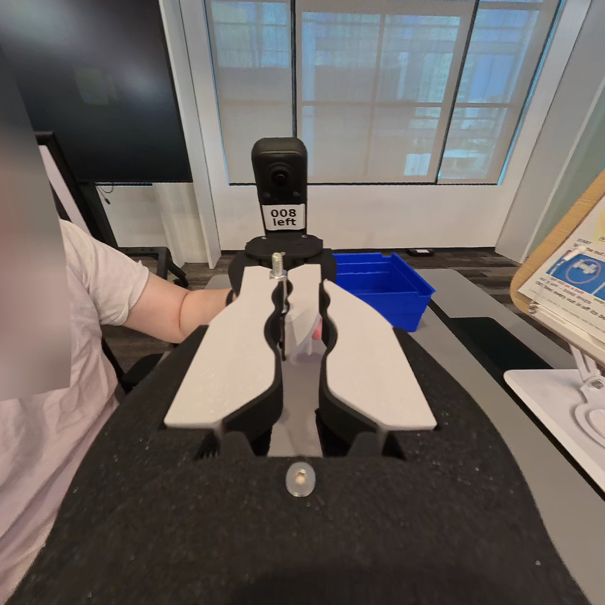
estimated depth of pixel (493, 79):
2371mm
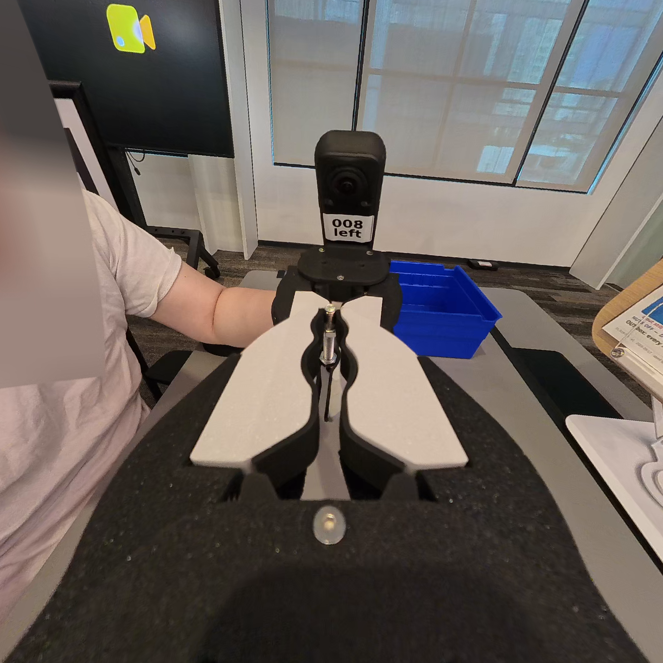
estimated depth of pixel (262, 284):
700mm
